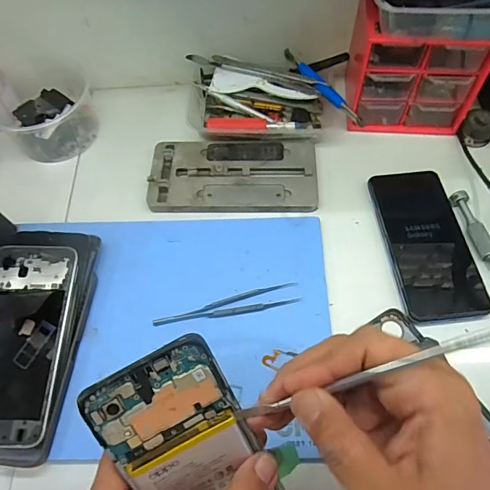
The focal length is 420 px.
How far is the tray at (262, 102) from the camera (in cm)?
48.5
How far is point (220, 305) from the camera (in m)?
0.379
